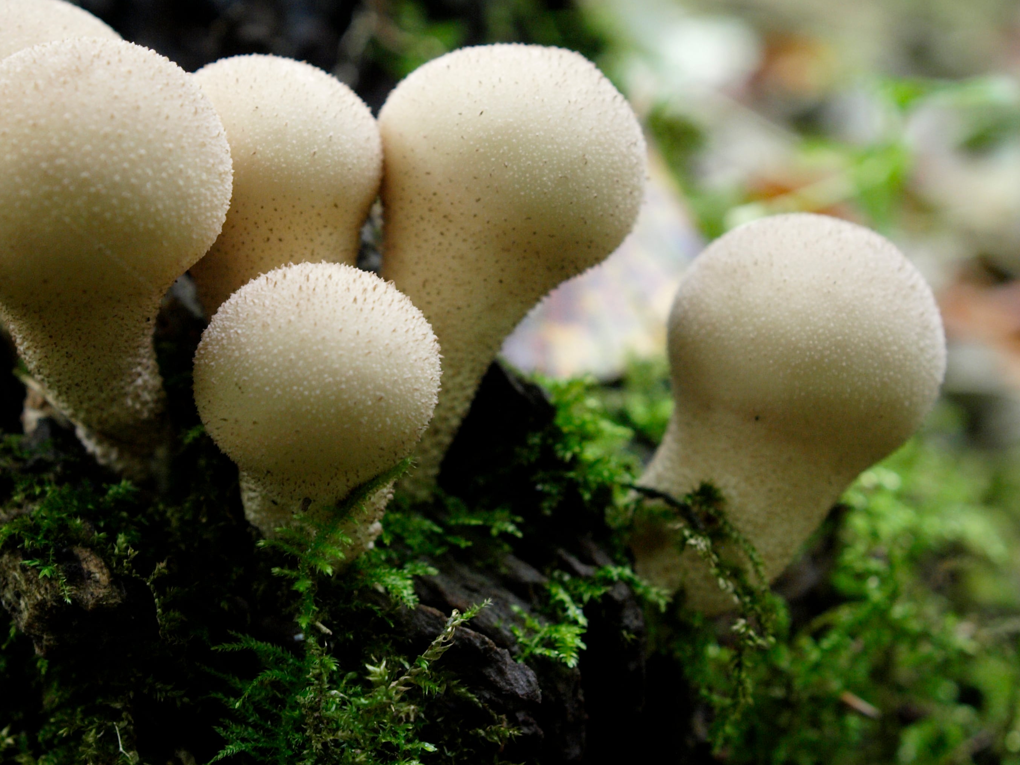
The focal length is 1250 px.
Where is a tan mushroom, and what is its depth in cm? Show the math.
Position in the image: (501, 200)
Edges: (419, 486), (546, 48)
Size in the image = √((546 − 419)² + (486 − 48)²) = 456 px
Physical size ≈ 4.3 cm
Distance from the camera = focal length × physical size / size in the image = 1250 × 4.3 / 456 = 11.8 cm
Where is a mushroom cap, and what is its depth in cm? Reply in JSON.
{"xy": [81, 175], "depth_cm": 9.5}
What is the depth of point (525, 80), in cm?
11.6
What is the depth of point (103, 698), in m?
0.11
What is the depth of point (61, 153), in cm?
9.5
